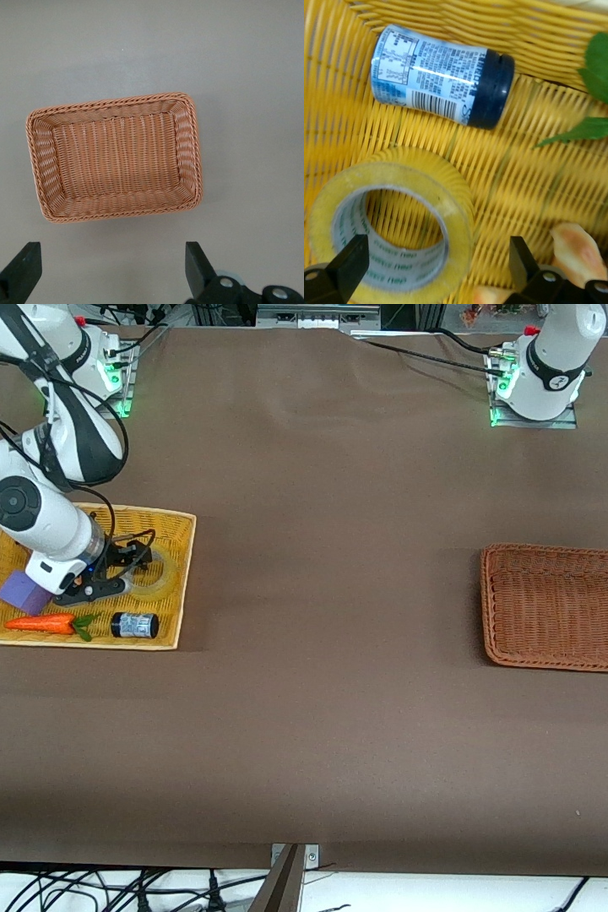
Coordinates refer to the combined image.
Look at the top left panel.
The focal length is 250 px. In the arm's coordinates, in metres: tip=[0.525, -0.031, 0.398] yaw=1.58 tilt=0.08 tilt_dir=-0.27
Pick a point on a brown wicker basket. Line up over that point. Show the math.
Brown wicker basket: at (107, 102)
Where the gripper would land: (128, 153)
Offset right in the picture ≈ -0.037 m
Offset up in the picture ≈ 0.111 m
Picture right, in the arm's axes = (cos(yaw), sin(yaw)) = (cos(1.58), sin(1.58)) = (-0.009, 1.000)
Picture up, in the arm's axes = (-sin(yaw), cos(yaw)) = (-1.000, -0.009)
Move = offset right × picture right + offset up × picture up = -0.037 × (-0.009, 1.000) + 0.111 × (-1.000, -0.009) = (-0.111, -0.038) m
Goal = tip + move = (0.525, -0.031) + (-0.111, -0.038) = (0.414, -0.069) m
Distance to move = √((-0.111)² + (-0.038)²) = 0.117 m
Lined up to begin with (within 0.02 m)? 0.117 ≥ 0.02, so no
